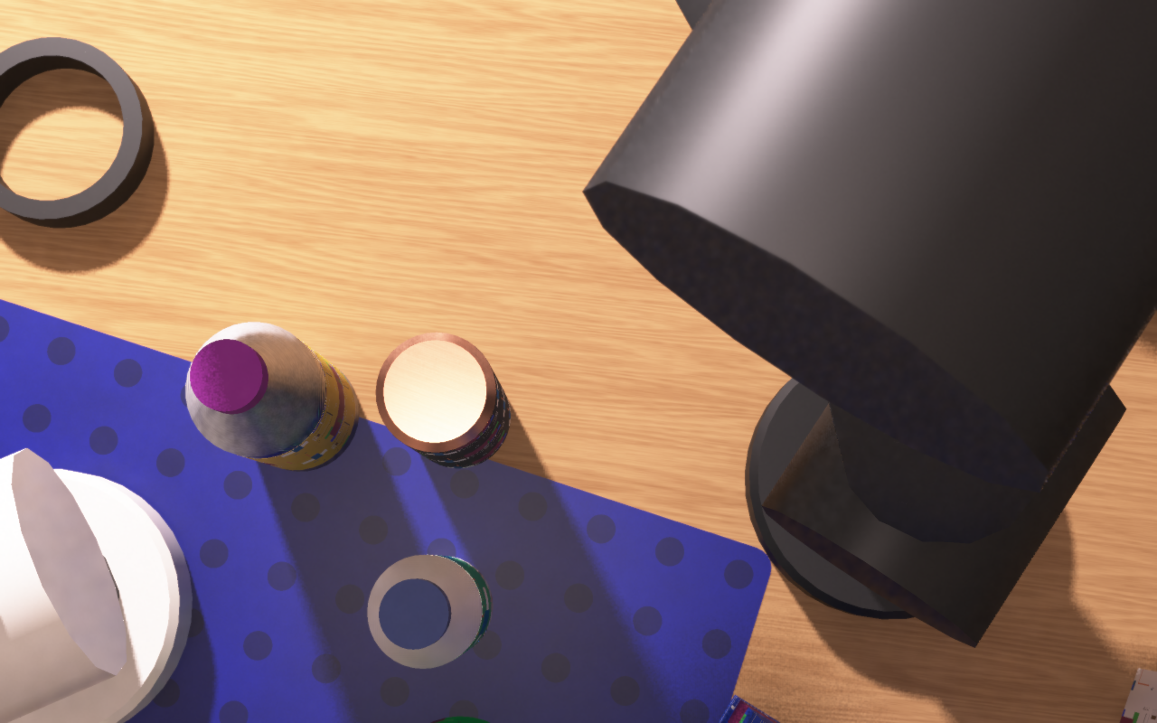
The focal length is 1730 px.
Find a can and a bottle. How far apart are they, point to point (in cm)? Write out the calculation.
Can: pixel (443, 400), depth ≈ 75.4 cm
Bottle: pixel (428, 610), depth ≈ 73.9 cm
Offset in the image plane ≈ 8.9 cm
Depth offset = 75.4 - 73.9 = 1.5 cm
Distance = √(offset in the image plane² + depth offset²) = √(8.9² + 1.5²) = 9.0 cm
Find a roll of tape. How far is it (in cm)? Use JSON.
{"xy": [129, 151], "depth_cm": 88.2}
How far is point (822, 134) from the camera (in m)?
0.29
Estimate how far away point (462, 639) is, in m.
0.77
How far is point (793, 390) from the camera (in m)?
0.85
